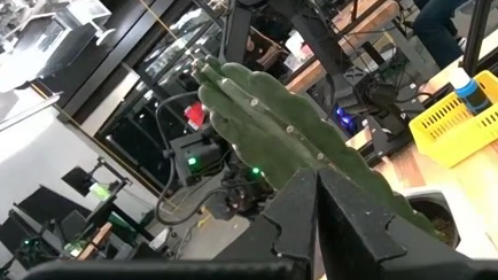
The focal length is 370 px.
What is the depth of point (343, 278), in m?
0.077
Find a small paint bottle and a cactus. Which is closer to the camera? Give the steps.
Small paint bottle: pixel (469, 91), depth ≈ 56.9 cm
Cactus: pixel (265, 118), depth ≈ 27.3 cm
Comparison: 27.3 < 56.9
Closer to the camera: cactus
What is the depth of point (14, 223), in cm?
330.0
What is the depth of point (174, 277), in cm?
3.5
